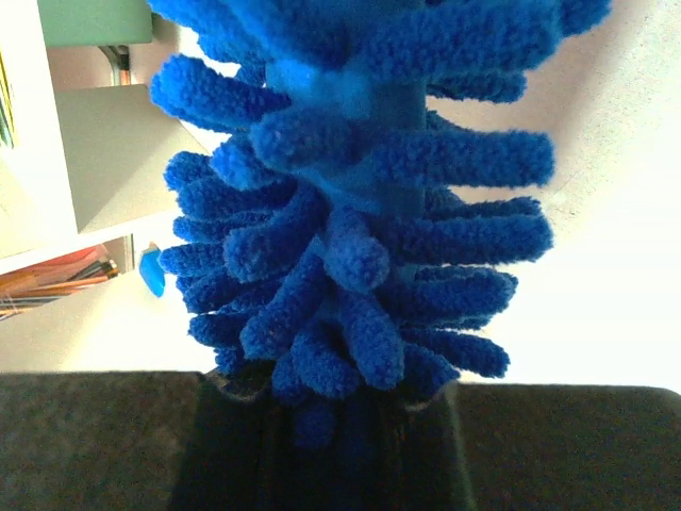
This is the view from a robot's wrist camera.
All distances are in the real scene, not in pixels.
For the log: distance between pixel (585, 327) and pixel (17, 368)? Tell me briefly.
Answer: About 48 cm apart.
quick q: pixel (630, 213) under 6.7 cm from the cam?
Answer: no
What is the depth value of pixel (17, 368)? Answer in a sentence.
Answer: I'd estimate 41 cm.
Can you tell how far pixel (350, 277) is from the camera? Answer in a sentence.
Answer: It's 6 cm away.
